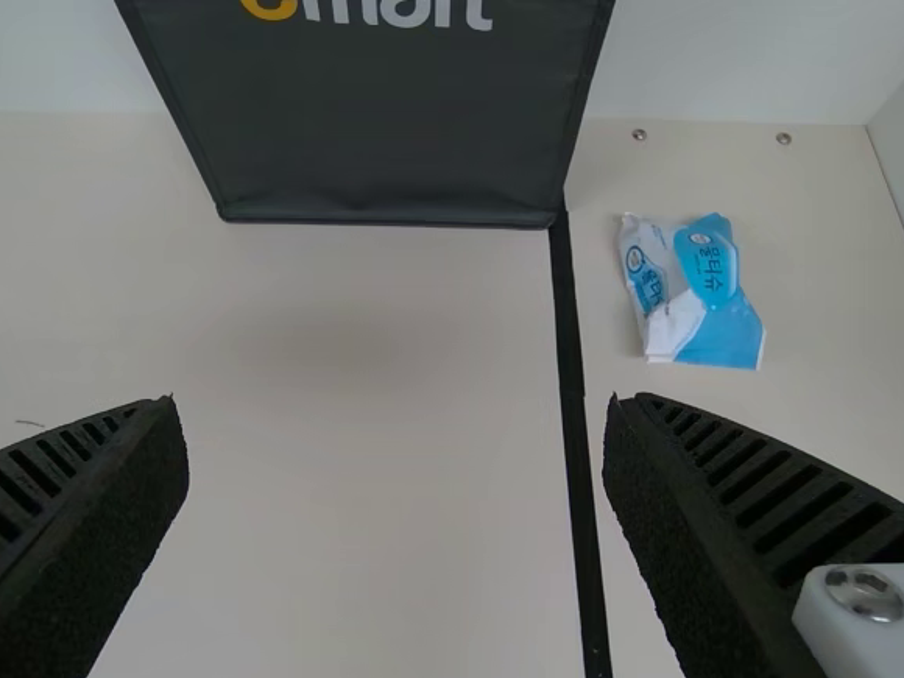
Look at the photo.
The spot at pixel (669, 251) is 5.5 cm above the table.
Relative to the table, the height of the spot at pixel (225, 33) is 17.9 cm.
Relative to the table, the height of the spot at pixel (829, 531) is 36.0 cm.
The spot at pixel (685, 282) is 5.8 cm above the table.
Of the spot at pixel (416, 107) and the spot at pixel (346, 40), the spot at pixel (416, 107) is lower.
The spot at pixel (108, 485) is 34.9 cm above the table.
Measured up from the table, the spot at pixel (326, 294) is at 0.0 cm.
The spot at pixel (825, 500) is 35.6 cm above the table.
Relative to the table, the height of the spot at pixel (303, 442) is 0.0 cm.
